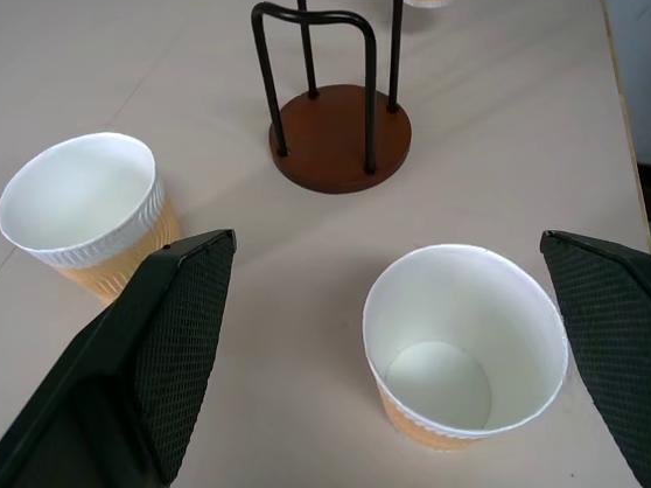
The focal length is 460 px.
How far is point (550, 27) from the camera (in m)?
0.41
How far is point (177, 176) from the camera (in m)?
0.33
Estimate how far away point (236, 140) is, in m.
0.35
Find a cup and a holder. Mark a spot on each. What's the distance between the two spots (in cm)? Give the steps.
Cup: pixel (88, 208), depth ≈ 24.8 cm
Holder: pixel (323, 120), depth ≈ 34.5 cm
Offset in the image plane ≈ 14.1 cm
Depth offset = 34.5 - 24.8 = 9.7 cm
Distance = √(offset in the image plane² + depth offset²) = √(14.1² + 9.7²) = 17.1 cm
